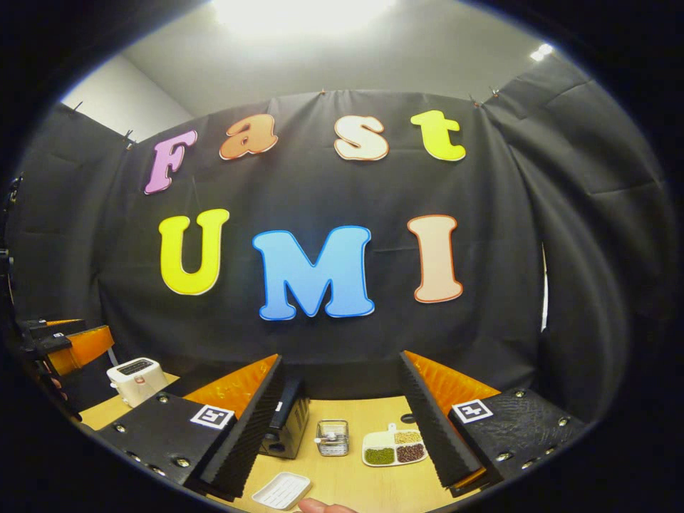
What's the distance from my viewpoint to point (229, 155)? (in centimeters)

64.9 cm

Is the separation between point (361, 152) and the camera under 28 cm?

no

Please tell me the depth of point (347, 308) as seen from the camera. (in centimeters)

62.6 cm

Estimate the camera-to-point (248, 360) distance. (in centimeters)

60.2 cm

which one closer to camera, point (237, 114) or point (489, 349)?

point (489, 349)

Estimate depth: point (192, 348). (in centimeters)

59.9 cm

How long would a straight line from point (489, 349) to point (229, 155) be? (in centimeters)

115.3 cm

